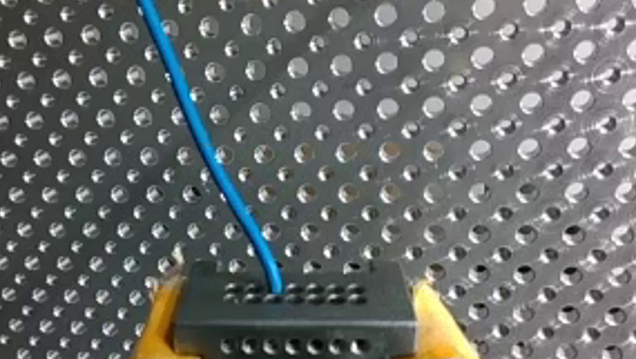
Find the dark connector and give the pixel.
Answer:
(295, 315)

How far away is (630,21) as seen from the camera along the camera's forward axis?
27.7 cm

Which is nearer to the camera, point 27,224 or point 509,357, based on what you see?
point 509,357

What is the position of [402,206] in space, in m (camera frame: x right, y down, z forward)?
(0.040, 0.013, 0.317)

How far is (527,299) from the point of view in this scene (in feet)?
1.051

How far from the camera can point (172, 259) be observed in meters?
0.350

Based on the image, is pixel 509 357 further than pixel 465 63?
Yes

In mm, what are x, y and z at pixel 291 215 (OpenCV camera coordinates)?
(-13, 18, 332)

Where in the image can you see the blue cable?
[197, 130]

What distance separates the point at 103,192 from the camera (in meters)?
0.345

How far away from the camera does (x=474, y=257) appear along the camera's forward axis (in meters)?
0.319

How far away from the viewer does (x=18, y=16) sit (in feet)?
1.065

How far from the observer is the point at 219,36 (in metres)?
0.309

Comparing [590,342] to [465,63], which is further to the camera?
[590,342]

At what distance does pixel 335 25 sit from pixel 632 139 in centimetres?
13.5

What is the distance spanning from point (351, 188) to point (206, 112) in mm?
79

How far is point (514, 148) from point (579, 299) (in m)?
0.079

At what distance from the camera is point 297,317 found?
10.9 centimetres

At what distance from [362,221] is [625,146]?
11.8 centimetres
